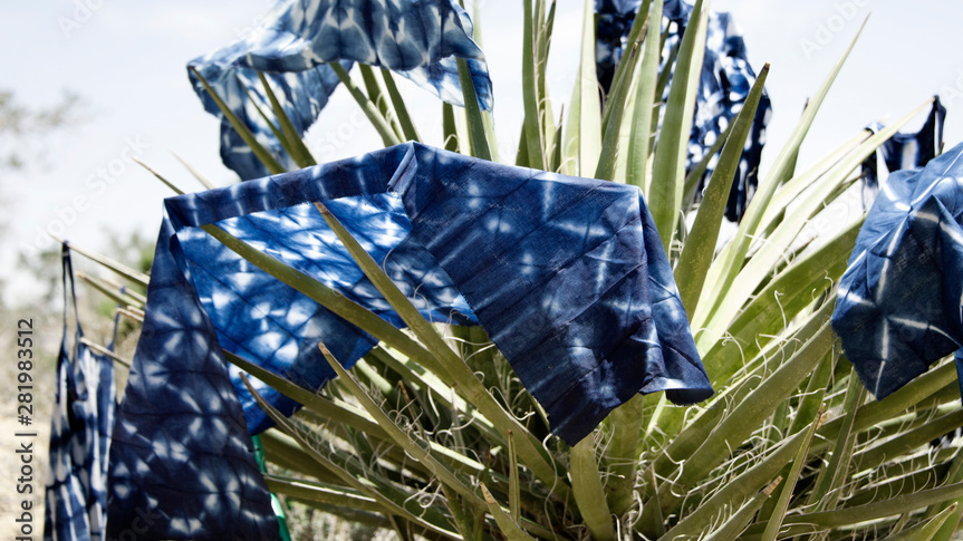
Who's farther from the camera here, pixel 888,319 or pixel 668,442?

pixel 668,442

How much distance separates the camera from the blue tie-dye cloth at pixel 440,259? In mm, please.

842 millimeters

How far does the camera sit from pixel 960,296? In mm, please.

790 millimeters

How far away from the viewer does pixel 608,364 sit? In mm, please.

799 millimeters

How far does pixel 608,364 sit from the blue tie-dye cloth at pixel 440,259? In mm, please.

171 millimeters

